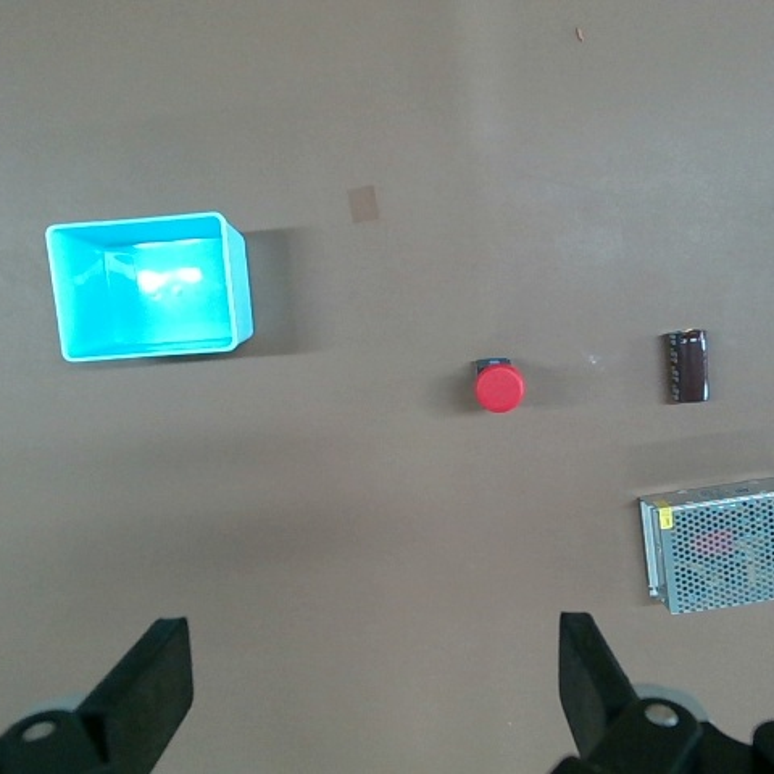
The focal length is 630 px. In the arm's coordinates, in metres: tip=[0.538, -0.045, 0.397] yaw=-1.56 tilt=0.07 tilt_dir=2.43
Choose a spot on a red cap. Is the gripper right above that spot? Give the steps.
Red cap: at (500, 382)
Spot straight below the gripper: (426, 400)
Gap right in the image ~ 0.061 m
Gap up in the image ~ 0.024 m
Image right, in the arm's axes = (cos(yaw), sin(yaw)) = (cos(-1.56), sin(-1.56)) = (0.011, -1.000)
Image up, in the arm's axes = (-sin(yaw), cos(yaw)) = (1.000, 0.011)
Move = gap right * image right + gap up * image up = 0.061 * (0.011, -1.000) + 0.024 * (1.000, 0.011) = (0.025, -0.061) m
New position = tip + move = (0.538, -0.045) + (0.025, -0.061) = (0.563, -0.106) m
Length of the move = sqrt(0.025**2 + (-0.061)**2) = 0.066 m
Lined up (within 0.02 m)? 0.066 >= 0.02, so no
